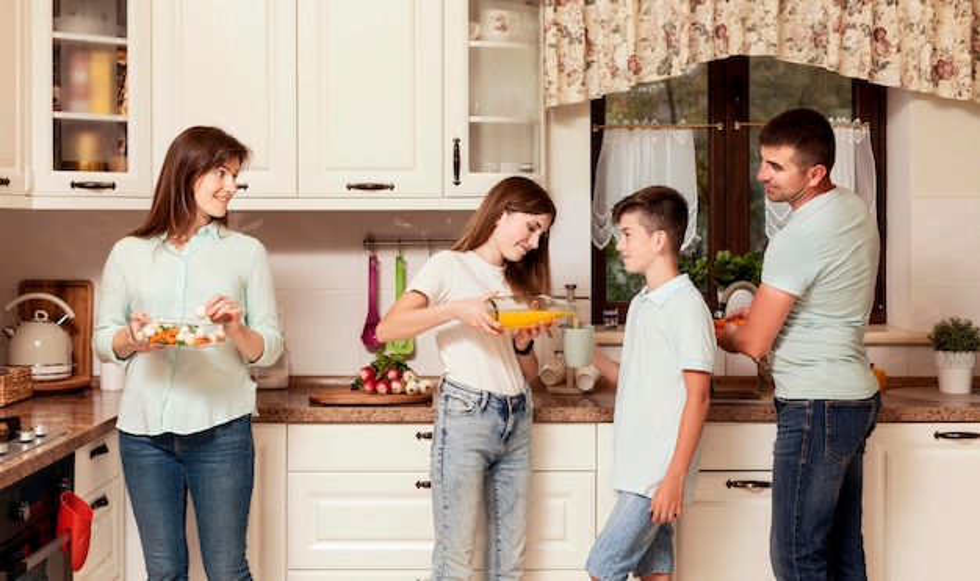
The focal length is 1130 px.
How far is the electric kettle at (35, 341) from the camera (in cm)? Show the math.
Opposite edges: (39, 292), (39, 381)
True span ≈ 25.2 cm
Apparent span = 381 − 292 = 89 px
Depth = focal length × true span ÷ apparent span = 1130 × 25.2 ÷ 89 = 320.0 cm
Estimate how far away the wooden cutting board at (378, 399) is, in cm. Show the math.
Opposite edges: (309, 396), (432, 396)
True span ≈ 33.5 cm
Apparent span = 432 − 309 = 123 px
Depth = focal length × true span ÷ apparent span = 1130 × 33.5 ÷ 123 = 307.8 cm
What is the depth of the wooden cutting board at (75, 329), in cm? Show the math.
Opposite edges: (55, 280), (55, 393)
True span ≈ 34.4 cm
Apparent span = 393 − 280 = 113 px
Depth = focal length × true span ÷ apparent span = 1130 × 34.4 ÷ 113 = 344.0 cm
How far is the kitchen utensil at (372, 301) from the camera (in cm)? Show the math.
Opposite edges: (369, 253), (373, 352)
True span ≈ 30.4 cm
Apparent span = √((373 − 369)² + (352 − 253)²) = 99 px
Depth = focal length × true span ÷ apparent span = 1130 × 30.4 ÷ 99 = 347.0 cm
